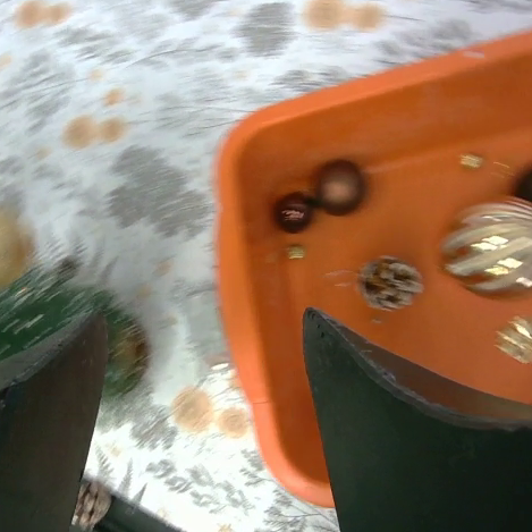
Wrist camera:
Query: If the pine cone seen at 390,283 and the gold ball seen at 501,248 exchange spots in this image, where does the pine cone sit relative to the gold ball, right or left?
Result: right
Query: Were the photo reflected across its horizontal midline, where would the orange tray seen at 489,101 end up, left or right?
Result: right
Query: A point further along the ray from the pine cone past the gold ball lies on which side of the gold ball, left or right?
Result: right
